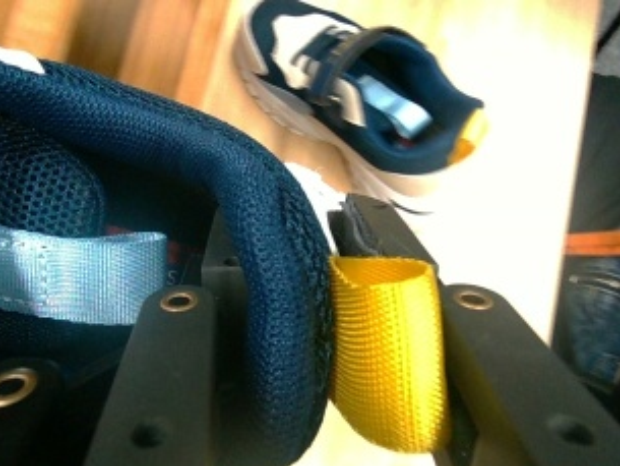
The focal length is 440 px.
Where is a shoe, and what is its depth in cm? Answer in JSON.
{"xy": [348, 82], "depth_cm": 27.1}
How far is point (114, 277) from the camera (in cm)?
10.6
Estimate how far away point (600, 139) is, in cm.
38.3
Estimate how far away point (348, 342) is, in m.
0.076
